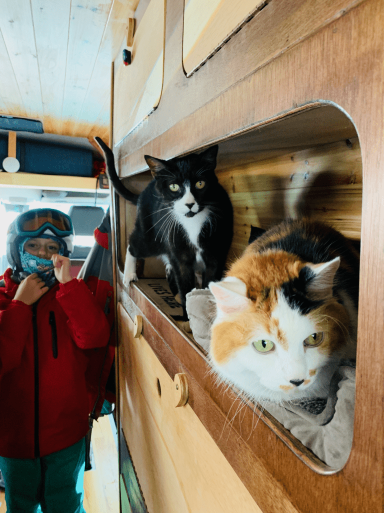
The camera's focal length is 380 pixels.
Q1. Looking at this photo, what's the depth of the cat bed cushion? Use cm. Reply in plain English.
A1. Roughly 44.9 cm from the viewpoint.

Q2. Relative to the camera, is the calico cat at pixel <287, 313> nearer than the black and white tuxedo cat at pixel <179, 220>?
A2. Yes.

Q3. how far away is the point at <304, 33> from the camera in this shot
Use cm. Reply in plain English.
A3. 38.9 cm from the camera.

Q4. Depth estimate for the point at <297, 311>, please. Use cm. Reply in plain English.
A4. 42.9 cm or so.

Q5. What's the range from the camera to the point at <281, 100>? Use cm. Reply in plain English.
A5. It's about 42.3 cm away.

